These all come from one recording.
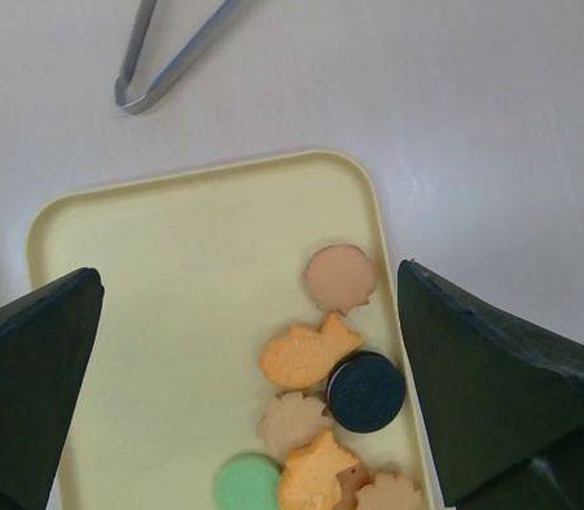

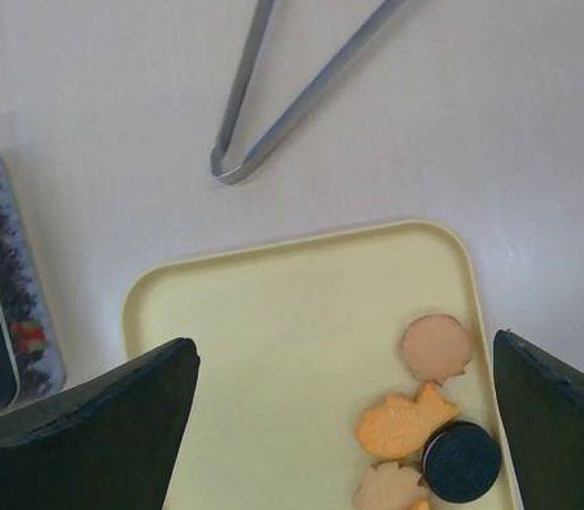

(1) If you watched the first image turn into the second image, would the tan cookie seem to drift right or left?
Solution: Right
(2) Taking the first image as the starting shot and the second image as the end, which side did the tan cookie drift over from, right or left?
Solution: Left
